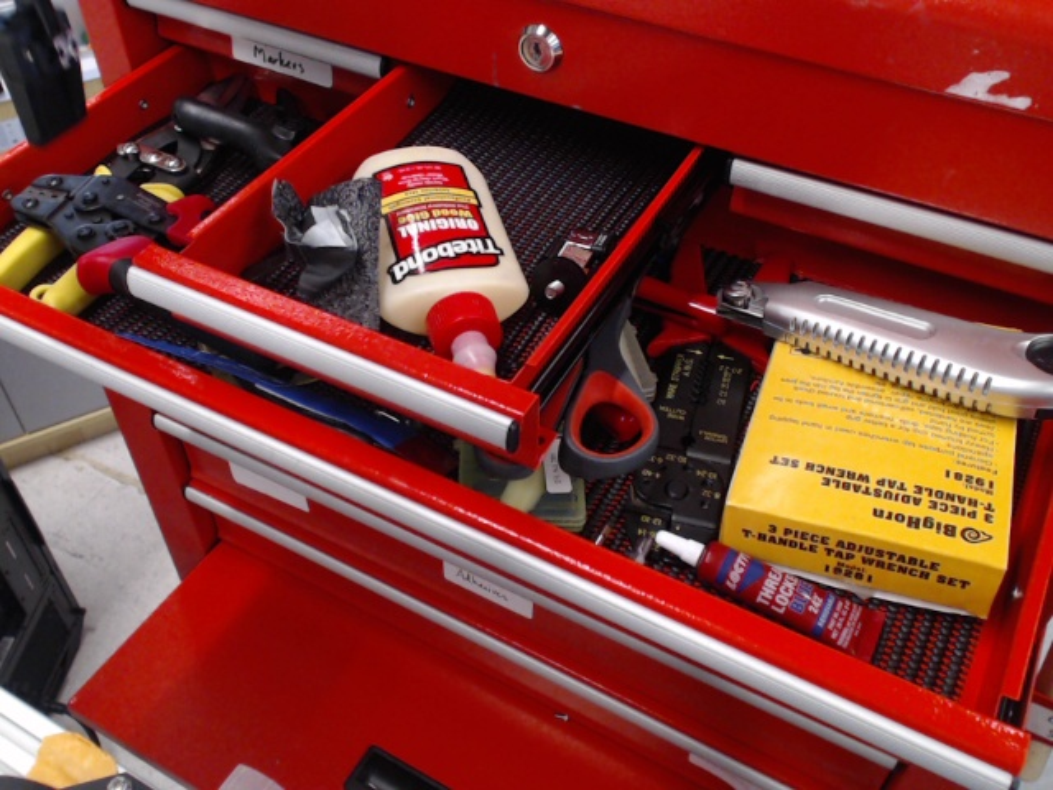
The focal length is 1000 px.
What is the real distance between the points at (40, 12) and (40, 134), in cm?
4.9
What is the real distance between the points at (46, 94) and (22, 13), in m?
0.034
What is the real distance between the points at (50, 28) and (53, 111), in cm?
4.0
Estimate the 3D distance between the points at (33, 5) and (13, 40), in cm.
1.4
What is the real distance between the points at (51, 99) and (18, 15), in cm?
3.7
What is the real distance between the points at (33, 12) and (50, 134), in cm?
4.6
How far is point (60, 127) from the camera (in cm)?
39.7
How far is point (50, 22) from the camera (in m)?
0.360
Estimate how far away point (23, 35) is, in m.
0.359
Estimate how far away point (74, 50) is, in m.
0.371
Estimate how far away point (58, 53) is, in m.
0.365
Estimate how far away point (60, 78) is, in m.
0.390
